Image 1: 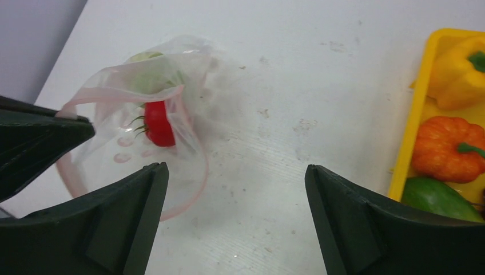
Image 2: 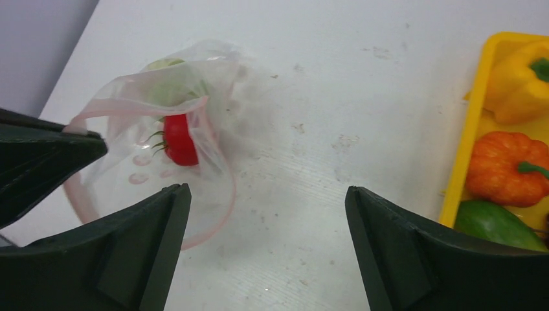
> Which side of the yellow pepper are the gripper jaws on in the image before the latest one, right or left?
left
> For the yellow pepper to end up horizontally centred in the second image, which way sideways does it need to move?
left
